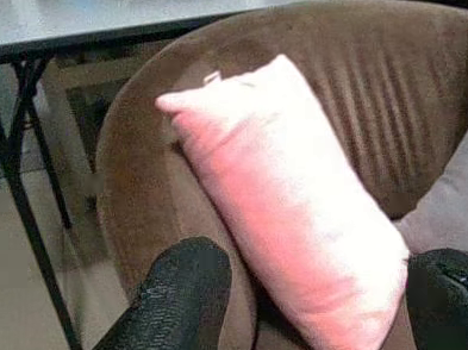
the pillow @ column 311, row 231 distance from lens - 606 mm
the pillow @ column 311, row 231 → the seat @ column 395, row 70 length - 425 mm
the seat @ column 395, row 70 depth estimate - 871 mm
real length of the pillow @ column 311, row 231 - 394 mm
